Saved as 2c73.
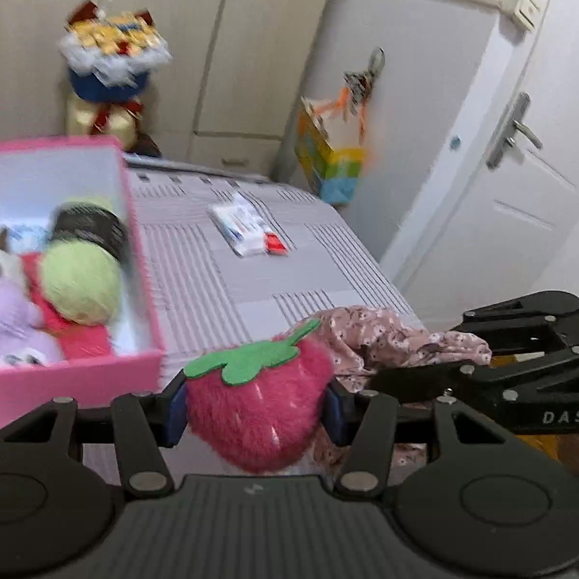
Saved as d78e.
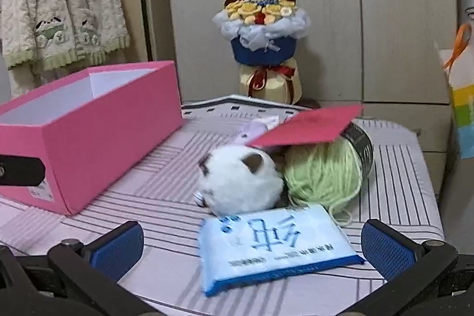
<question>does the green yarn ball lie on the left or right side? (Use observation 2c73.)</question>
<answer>left</answer>
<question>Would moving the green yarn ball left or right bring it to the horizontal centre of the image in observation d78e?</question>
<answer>left</answer>
